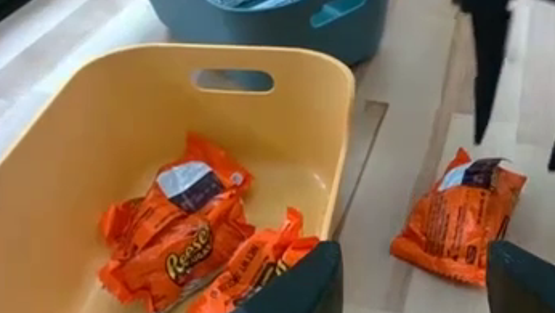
Camera-to-yellow bin at 44,199 range? Answer in millimetres.
=> The distance between the lens and the yellow bin at 44,199 is 258 millimetres.
So how far away from us is the spot at 334,158 in this picture? Answer in millimetres.
=> The distance from the camera to the spot at 334,158 comes out to 288 millimetres.
between the spot at 140,7 and the spot at 554,305 which is further from camera
=> Of the spot at 140,7 and the spot at 554,305, the more distant from the viewpoint is the spot at 140,7.
